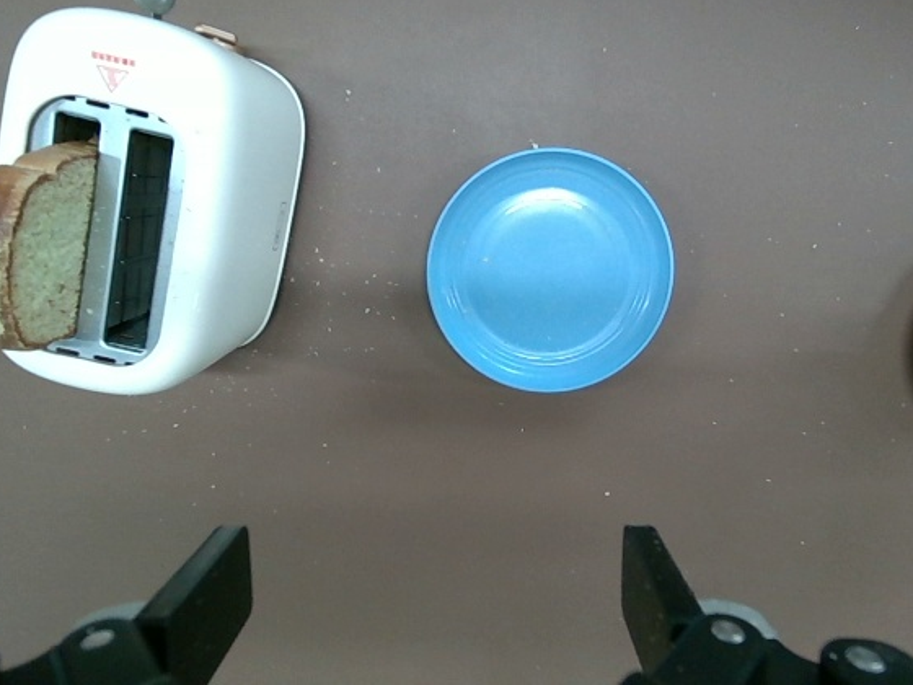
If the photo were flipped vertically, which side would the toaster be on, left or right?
left
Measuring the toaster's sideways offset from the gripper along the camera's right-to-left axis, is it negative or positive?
positive
